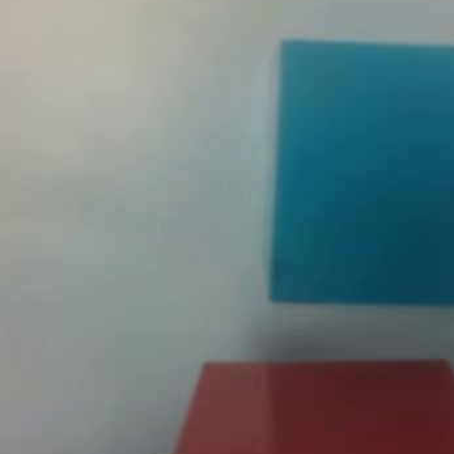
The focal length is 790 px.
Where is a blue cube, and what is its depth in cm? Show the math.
Location: (399, 172)
Endpoints: (400, 304), (409, 46)
Size in the image = sqrt((409 - 400)^2 + (304 - 46)^2) = 258 px
Actual size ≈ 4.0 cm
Distance = focal length * actual size / size in the image = 790 * 4.0 / 258 = 12.2 cm
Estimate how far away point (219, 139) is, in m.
0.158
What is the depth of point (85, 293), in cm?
16.2
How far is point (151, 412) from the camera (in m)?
0.169
